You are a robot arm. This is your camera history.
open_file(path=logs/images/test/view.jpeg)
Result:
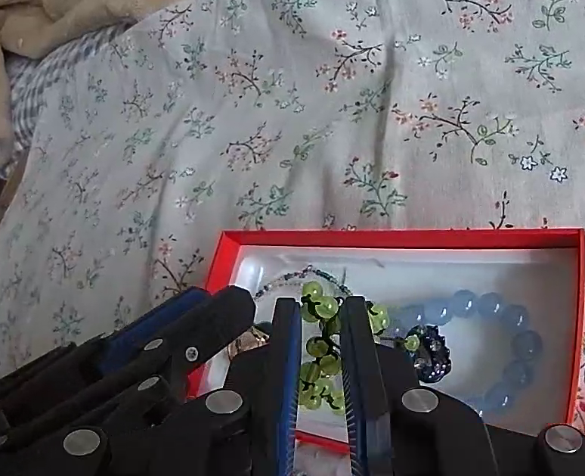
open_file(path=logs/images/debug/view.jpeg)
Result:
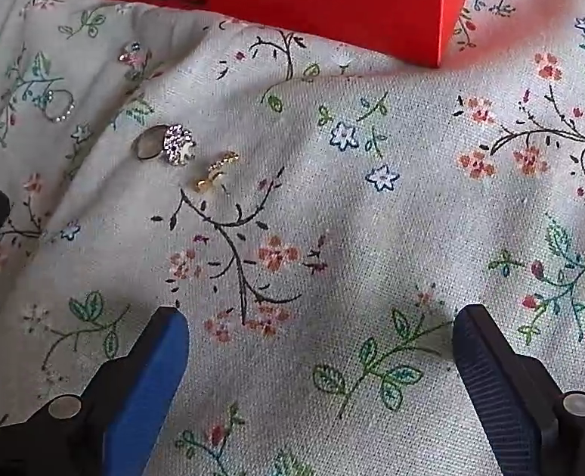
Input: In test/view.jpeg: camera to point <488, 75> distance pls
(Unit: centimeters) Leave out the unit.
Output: 27.5
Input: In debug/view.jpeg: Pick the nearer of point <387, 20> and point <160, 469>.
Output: point <160, 469>
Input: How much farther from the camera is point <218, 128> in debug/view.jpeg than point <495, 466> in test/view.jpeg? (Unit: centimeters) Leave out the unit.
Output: 9.6
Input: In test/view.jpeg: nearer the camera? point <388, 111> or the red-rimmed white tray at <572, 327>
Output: red-rimmed white tray at <572, 327>
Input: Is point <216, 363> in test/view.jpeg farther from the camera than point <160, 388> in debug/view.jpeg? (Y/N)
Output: Y
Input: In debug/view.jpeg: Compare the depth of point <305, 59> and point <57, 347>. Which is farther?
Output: point <305, 59>
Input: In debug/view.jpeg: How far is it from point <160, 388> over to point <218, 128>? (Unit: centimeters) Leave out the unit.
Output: 9.4
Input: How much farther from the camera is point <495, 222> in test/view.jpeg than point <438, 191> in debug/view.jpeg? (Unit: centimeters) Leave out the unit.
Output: 8.4
